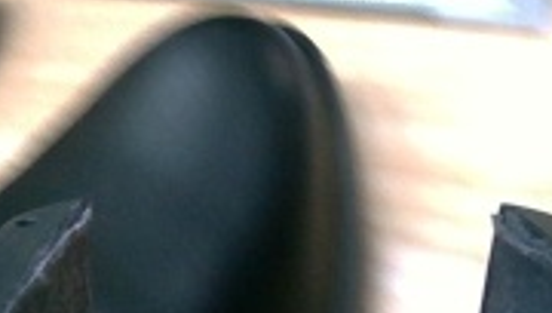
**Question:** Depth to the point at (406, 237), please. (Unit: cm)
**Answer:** About 18.1 cm.

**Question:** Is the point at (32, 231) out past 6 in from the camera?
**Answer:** No.

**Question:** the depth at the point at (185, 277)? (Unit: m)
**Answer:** 0.157 m from the camera.

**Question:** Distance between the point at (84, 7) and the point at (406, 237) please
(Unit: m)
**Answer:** Approximately 0.184 m.

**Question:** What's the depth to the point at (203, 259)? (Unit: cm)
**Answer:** Somewhere near 16.0 cm.

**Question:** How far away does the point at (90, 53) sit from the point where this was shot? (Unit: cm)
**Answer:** Depth: 27.1 cm.

